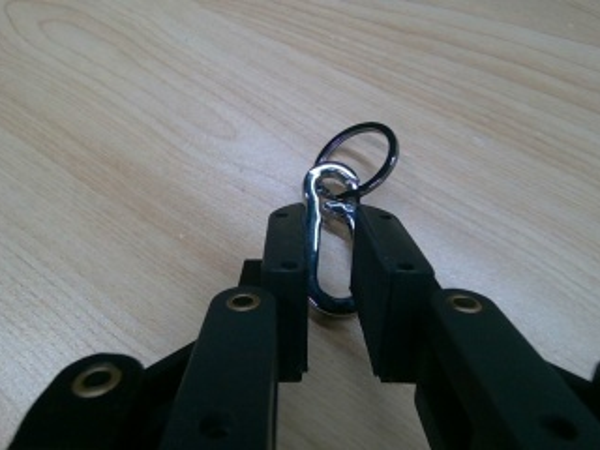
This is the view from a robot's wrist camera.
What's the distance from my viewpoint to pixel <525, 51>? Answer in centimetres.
approximately 16.4 centimetres

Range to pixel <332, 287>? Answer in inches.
approximately 4.3 inches

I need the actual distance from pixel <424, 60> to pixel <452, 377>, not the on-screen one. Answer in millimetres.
approximately 136 millimetres

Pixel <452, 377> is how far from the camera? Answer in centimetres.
approximately 6.1 centimetres

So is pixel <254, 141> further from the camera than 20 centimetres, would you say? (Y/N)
N

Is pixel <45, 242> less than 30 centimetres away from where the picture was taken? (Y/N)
Y

